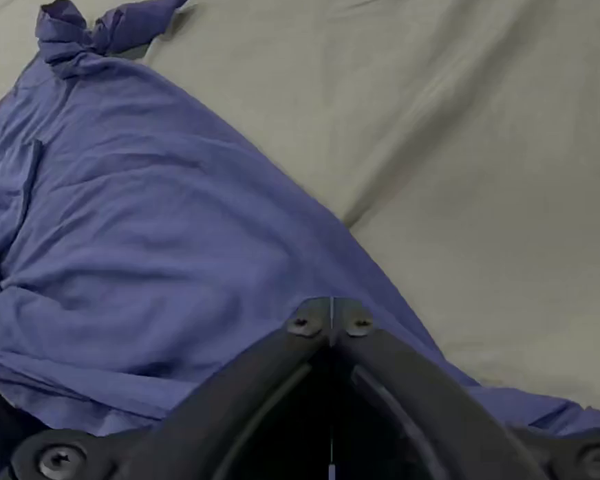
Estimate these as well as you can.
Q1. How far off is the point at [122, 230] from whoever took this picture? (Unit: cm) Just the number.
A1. 27

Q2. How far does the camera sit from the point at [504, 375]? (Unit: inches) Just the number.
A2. 7

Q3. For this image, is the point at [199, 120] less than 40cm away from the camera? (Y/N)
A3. Y.

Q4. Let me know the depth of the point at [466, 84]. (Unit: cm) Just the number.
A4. 23

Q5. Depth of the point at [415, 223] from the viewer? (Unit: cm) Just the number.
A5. 21

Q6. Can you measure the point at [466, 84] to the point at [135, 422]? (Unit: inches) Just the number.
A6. 11

